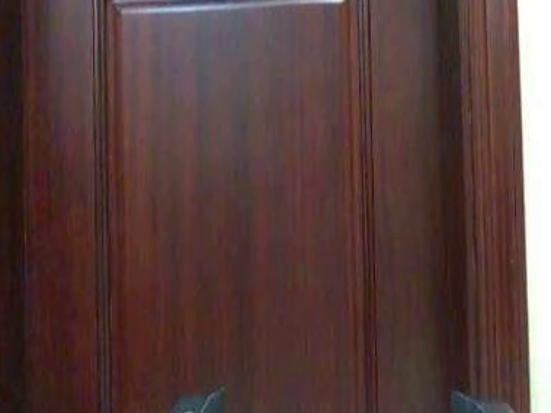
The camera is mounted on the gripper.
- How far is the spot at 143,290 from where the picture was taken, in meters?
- That's 0.769 m.
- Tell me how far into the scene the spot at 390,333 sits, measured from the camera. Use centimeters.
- 72.4 cm, roughly.
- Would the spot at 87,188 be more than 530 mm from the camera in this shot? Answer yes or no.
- Yes
